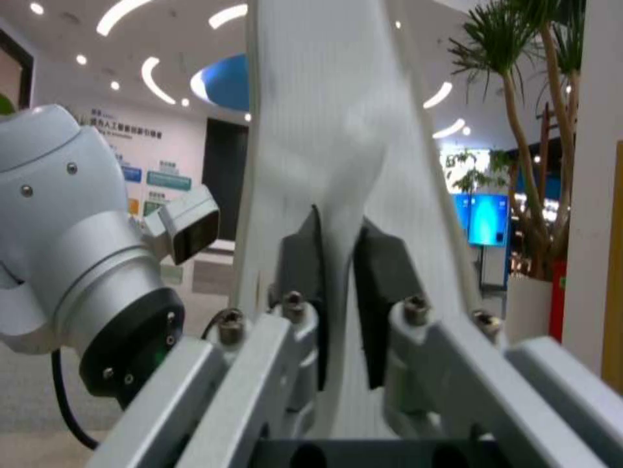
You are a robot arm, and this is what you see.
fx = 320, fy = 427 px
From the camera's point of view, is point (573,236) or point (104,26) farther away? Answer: Point (104,26).
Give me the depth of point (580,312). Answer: 1.39 metres.
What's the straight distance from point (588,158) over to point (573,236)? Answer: 0.27 metres.
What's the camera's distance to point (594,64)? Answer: 1.42 metres.
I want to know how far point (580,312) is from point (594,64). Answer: 0.85 metres.
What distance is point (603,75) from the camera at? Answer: 1.39 metres.
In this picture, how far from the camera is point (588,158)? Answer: 1.42 metres.
